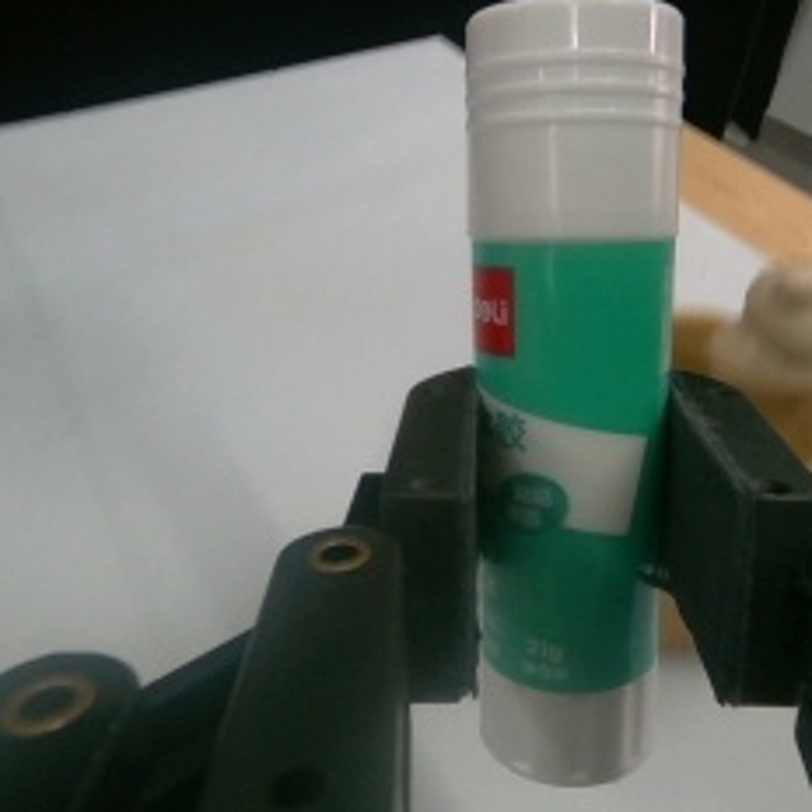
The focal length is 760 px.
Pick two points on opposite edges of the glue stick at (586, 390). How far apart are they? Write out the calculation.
Actual span ~ 2.1 cm
Endpoints: (481, 390), (666, 390)
Span in the image = 666 - 481 = 185 px
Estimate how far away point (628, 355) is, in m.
0.084
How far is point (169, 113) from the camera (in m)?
0.446
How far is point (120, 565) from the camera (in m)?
0.239
